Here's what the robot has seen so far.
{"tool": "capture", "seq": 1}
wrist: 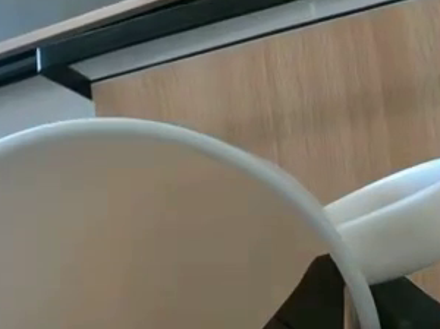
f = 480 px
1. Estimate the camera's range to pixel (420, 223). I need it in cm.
9.1 cm
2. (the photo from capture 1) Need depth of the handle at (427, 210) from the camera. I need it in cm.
9.1 cm
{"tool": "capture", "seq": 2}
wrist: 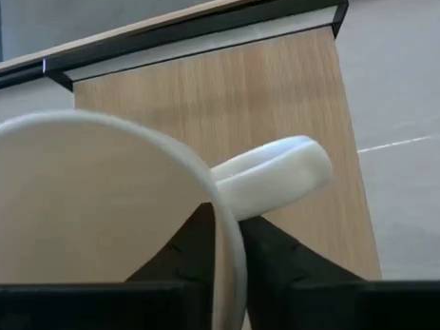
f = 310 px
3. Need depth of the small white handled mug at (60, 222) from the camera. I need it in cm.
11.8 cm
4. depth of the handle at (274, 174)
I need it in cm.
9.1 cm
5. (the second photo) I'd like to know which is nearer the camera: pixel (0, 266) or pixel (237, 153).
Pixel (0, 266)
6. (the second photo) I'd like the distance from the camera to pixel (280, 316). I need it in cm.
6.7 cm
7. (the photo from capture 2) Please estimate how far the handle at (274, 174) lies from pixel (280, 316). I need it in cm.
3.8 cm
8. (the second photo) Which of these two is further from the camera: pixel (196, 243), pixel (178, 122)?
Pixel (178, 122)
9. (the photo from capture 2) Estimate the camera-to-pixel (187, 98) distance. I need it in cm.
21.9 cm
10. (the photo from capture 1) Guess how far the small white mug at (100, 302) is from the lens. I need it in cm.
13.3 cm
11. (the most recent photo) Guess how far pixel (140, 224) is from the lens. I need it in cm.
12.2 cm
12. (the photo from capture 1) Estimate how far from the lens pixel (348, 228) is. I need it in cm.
9.5 cm
